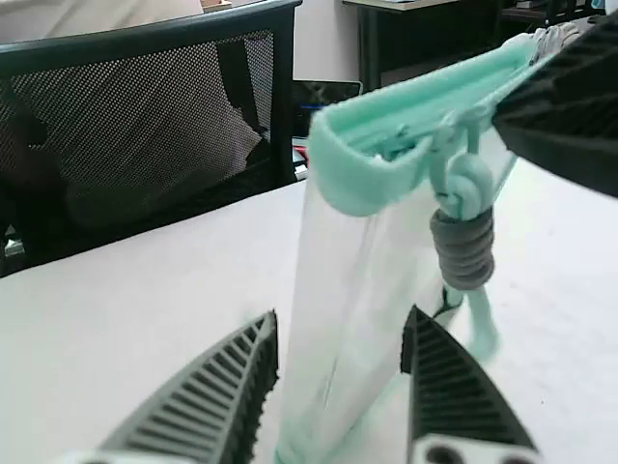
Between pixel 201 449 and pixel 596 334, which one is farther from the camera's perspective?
pixel 596 334

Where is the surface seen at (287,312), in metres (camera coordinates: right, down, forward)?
(-0.018, 0.063, 0.345)

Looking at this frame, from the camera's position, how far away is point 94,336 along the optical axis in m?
0.350

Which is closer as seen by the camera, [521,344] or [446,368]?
[446,368]

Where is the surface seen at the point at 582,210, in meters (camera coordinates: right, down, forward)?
(0.253, -0.022, 0.407)

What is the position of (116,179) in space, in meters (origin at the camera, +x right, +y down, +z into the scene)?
(-0.286, -0.080, 0.644)

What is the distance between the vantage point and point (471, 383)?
0.281 ft

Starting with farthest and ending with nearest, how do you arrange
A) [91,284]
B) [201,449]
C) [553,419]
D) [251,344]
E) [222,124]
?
[222,124] → [91,284] → [553,419] → [251,344] → [201,449]

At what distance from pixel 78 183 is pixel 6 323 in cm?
29.6

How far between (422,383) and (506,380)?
0.218 metres

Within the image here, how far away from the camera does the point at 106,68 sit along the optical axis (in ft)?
1.862

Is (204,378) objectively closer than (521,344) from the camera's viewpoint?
Yes

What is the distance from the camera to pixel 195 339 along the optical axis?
1.094 feet

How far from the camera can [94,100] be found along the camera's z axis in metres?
0.582

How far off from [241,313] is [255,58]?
1.414 ft

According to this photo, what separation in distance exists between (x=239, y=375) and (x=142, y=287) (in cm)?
32.6

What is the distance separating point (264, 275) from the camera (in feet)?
1.268

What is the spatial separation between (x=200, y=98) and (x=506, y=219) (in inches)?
17.73

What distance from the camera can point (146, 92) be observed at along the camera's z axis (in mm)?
603

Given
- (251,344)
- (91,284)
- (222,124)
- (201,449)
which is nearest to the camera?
(201,449)

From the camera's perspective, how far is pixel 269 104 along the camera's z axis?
2.256 ft

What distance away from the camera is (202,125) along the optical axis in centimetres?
65.7

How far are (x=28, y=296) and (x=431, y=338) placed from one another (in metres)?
0.420
